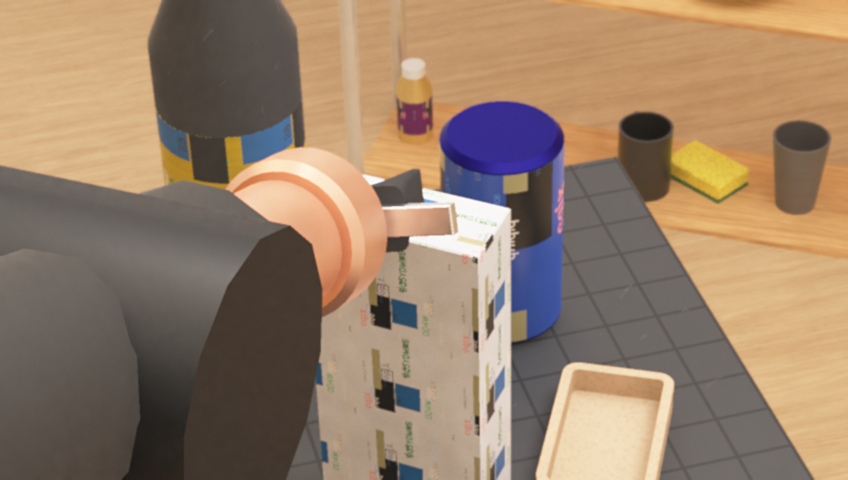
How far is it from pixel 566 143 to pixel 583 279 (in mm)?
1493

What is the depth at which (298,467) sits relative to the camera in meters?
1.051

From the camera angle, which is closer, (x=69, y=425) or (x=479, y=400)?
(x=69, y=425)

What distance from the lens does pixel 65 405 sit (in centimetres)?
55.1

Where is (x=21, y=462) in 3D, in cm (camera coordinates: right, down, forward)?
(-10.4, 5.7, 52.6)

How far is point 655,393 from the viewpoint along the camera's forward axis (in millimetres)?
1077

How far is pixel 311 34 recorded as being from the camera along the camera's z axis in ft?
9.495

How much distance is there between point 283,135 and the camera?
104.1cm

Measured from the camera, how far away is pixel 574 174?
4.101ft

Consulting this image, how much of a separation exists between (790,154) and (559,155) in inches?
56.64

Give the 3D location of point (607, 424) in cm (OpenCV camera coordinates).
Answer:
(9.6, 9.6, 106.6)

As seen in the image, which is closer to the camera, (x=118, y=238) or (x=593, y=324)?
(x=118, y=238)

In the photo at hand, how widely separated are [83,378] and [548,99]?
2.211m

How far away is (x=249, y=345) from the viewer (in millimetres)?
624

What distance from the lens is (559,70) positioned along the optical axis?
9.196 ft

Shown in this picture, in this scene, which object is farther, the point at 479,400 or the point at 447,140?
the point at 447,140

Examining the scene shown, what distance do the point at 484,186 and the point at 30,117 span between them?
70.22 inches

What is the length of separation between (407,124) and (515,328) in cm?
154.1

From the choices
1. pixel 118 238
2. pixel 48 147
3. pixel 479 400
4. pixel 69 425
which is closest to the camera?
pixel 69 425

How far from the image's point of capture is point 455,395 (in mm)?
931

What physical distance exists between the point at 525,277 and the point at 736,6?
51.67 inches

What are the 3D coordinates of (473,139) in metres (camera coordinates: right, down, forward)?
(0.026, -0.053, 1.068)

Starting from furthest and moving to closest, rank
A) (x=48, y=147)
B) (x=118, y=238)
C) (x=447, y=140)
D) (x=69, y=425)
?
(x=48, y=147)
(x=447, y=140)
(x=118, y=238)
(x=69, y=425)
